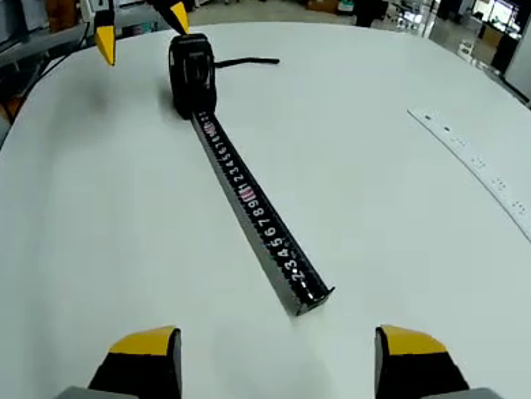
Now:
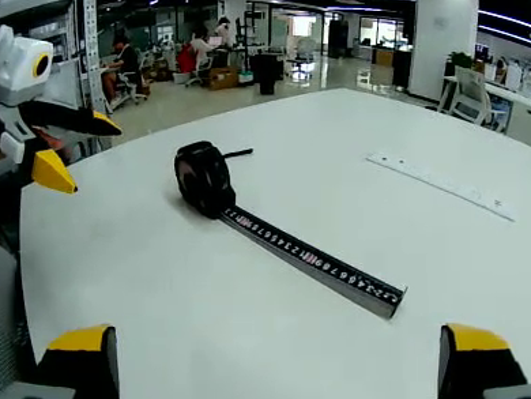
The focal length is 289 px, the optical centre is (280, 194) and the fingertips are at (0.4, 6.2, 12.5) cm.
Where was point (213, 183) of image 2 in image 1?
[188, 77]
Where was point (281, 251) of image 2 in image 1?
[223, 174]
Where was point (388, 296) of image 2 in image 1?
[306, 287]
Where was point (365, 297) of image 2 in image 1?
[278, 276]
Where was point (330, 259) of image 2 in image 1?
[267, 205]
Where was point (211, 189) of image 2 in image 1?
[187, 85]
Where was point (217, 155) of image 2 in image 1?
[204, 50]
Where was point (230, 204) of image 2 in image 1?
[207, 108]
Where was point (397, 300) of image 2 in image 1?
[315, 298]
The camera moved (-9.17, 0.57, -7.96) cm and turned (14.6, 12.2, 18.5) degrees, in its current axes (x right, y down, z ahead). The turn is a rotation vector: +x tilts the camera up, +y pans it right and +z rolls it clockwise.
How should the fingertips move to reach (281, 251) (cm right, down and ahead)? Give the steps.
In image 1: (223, 174)
Lens distortion: small
Corrected for the turn = (223, 174) rotated by (-14.6, -12.2, -18.5) degrees = (162, 280)
Disparity in x = 162 - 281 = -119 px
Pixels from centre = 162 - 280 = -118 px
Depth = (focal length × move right - pixels from centre × move ahead) / disparity = (289 × (-9.17) - (-118) × (-7.96)) / (-119) = (-2650.13 - 939.28) / (-119) = -3589.41 / (-119) = 30.2 cm
Right of the camera = (x - centre x) × depth / focal length = (281 - 280) × 30.2 / 289 = 0.1 cm
Down from the camera = (y - centre y) × depth / focal length = (251 - 194) × 30.2 / 289 = 6.0 cm
Offset = (right, down, depth) - fingertips = (0.1, 6.0, 30.2) - (0.4, 6.2, 12.5) = (-0.3, -0.2, 17.7) cm
Is that point where the fingertips would close? no
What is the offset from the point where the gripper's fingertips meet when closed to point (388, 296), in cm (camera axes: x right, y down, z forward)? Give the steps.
In image 1: (306, 287)
Lens distortion: too large to triangulate
Depth ≈ 23.7 cm
Right of the camera ≈ 9.8 cm
Down from the camera ≈ 9.2 cm
Offset = (right, down, depth) - fingertips = (9.8, 9.2, 23.7) - (0.4, 6.2, 12.5) = (9.4, 3.0, 11.2) cm
Is that point where the fingertips would close? no
